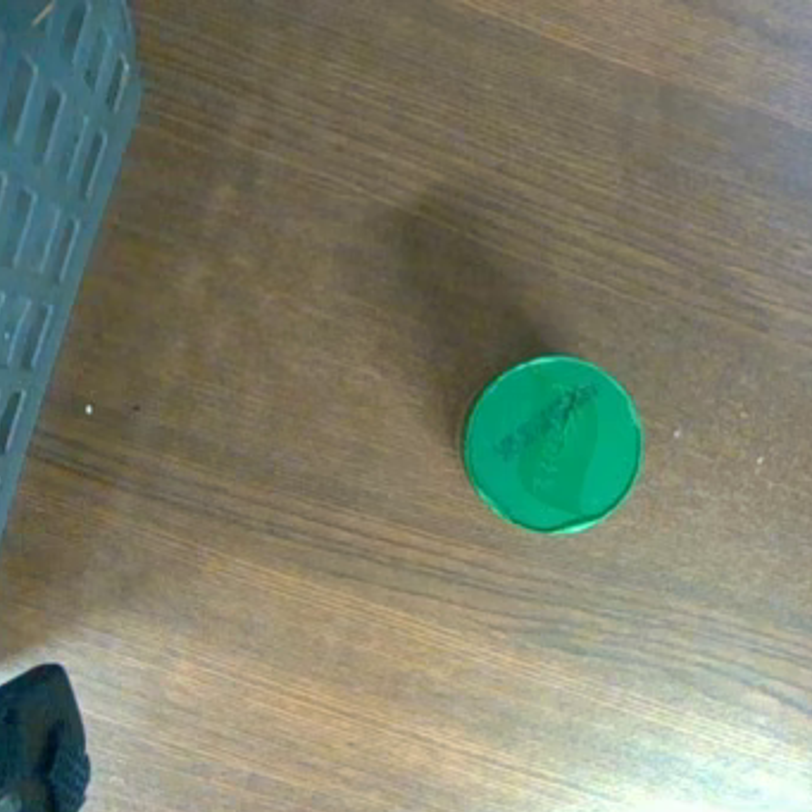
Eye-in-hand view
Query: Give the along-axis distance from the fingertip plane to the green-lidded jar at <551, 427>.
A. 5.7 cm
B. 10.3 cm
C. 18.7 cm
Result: C
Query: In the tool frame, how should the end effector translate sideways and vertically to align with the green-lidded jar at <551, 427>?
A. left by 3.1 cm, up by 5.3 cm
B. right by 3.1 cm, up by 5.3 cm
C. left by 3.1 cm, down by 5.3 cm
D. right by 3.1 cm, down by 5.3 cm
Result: D
